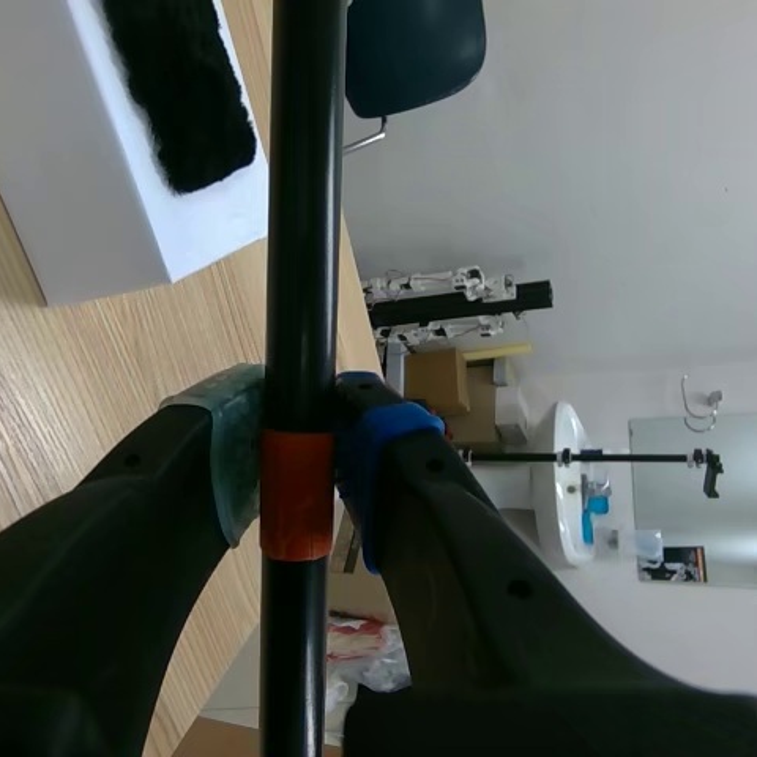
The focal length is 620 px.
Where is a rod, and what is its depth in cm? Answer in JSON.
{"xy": [303, 205], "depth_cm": 9.8}
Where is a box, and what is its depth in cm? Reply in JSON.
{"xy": [67, 174], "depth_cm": 26.1}
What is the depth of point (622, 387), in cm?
254.2
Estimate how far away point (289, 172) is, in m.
0.097
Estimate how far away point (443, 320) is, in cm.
201.7
